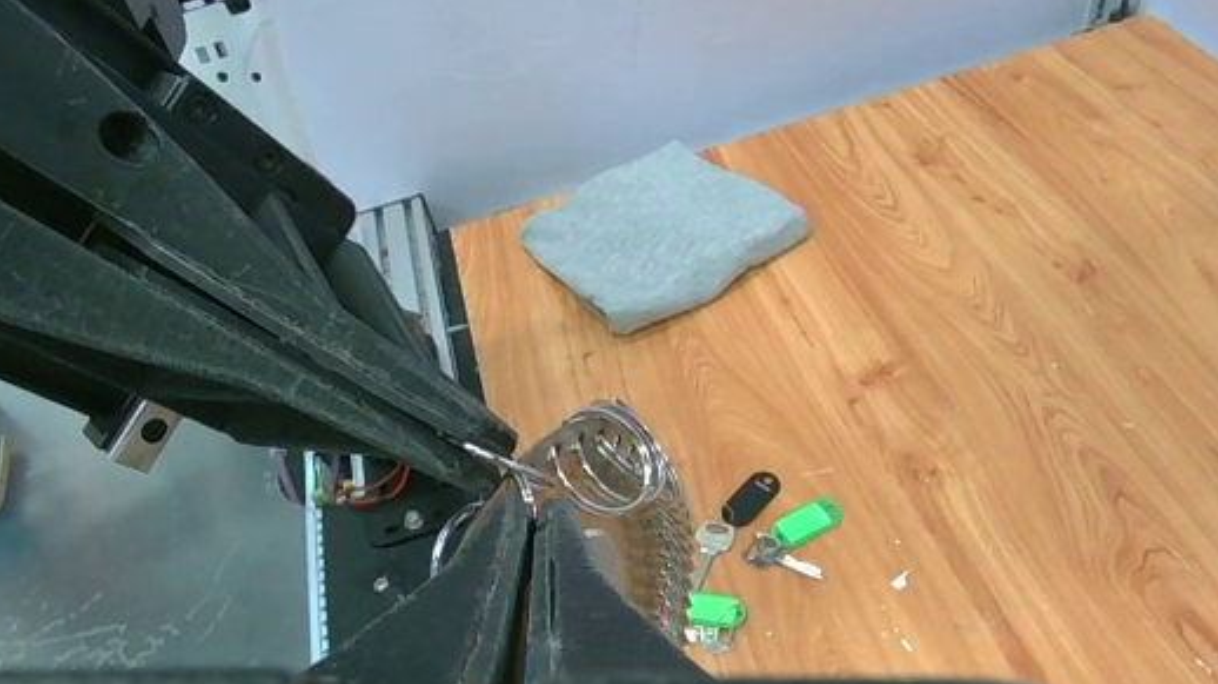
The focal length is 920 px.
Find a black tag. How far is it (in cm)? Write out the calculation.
Pixel: (739, 511)
Endpoints: (729, 521), (774, 476)
Apparent size = √((774 - 729)² + (521 - 476)²) = 64 px
Actual size ≈ 4.4 cm
Depth = focal length × actual size / apparent size = 920 × 4.4 / 64 = 63.3 cm
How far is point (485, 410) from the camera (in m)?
0.159
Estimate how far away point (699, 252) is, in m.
0.747
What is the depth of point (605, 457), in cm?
18.7
